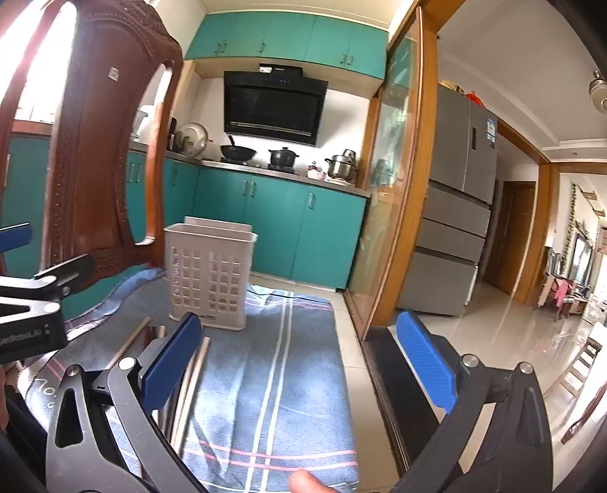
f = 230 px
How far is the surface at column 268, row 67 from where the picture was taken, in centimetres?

Maybe 157.6 cm.

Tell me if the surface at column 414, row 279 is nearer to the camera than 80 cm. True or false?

false

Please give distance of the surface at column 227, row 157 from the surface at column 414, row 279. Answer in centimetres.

roughly 171.9 cm

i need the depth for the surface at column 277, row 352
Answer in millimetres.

I'd estimate 332 mm.

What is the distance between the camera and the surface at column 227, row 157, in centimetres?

Estimated at 173.2 cm.

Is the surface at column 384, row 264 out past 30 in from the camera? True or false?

true

